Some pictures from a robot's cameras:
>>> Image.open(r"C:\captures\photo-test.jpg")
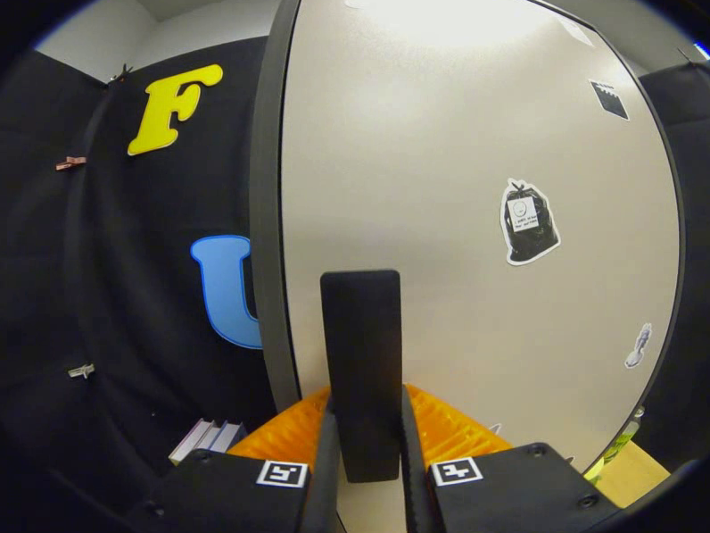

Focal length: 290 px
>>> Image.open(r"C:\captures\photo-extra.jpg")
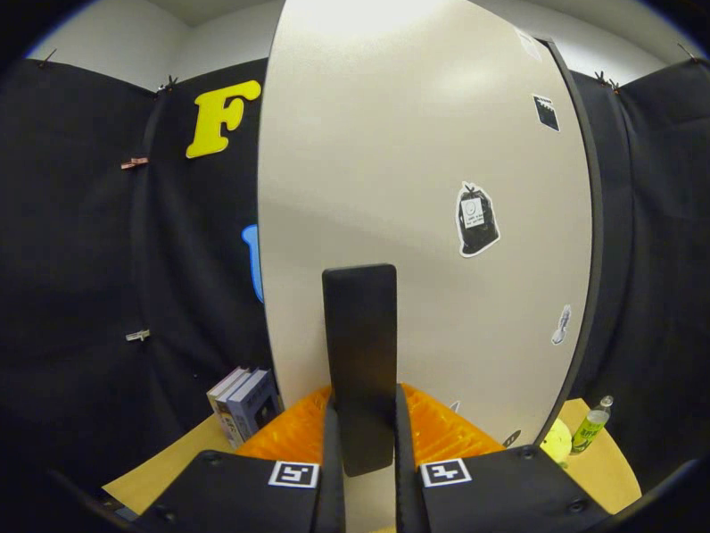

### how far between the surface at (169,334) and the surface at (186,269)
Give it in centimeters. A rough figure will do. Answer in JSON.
{"value_cm": 28}

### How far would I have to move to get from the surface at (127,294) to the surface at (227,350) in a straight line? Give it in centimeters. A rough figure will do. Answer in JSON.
{"value_cm": 41}

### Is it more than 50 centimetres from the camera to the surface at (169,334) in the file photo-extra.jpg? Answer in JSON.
{"value": true}

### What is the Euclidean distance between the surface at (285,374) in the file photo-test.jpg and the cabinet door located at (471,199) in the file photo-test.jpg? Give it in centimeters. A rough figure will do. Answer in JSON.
{"value_cm": 15}

